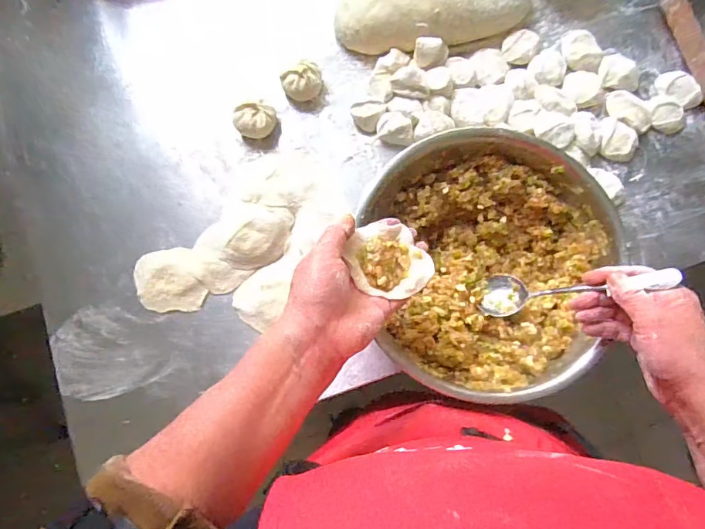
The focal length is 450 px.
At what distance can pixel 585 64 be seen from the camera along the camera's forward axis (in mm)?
526

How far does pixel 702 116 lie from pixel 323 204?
466 millimetres

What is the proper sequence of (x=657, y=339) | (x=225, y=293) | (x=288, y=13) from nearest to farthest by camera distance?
(x=657, y=339), (x=225, y=293), (x=288, y=13)

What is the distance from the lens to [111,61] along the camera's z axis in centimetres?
57.6

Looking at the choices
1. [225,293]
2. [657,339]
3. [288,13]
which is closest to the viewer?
[657,339]

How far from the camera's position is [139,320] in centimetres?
50.2

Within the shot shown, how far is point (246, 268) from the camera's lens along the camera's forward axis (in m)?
0.504

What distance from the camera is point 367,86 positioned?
538 mm

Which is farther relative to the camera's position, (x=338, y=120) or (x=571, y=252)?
(x=338, y=120)

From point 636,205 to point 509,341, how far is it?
9.54 inches

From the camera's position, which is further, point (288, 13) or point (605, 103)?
point (288, 13)

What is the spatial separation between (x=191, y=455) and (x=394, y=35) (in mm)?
471

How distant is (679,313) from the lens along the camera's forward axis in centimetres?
30.6

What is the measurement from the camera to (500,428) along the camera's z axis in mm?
360

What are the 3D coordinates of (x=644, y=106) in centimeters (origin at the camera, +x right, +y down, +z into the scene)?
(34.6, -18.8, 50.6)

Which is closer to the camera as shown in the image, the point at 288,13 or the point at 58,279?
the point at 58,279

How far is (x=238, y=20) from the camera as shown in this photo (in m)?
0.586

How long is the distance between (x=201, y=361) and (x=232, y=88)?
0.325m

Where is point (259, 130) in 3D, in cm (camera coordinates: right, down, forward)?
(-10.2, -15.0, 52.1)

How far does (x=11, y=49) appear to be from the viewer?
585 millimetres

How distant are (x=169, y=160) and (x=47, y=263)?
0.560 feet

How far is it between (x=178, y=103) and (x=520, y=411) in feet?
1.773

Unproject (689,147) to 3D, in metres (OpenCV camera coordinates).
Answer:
(0.404, -0.140, 0.506)
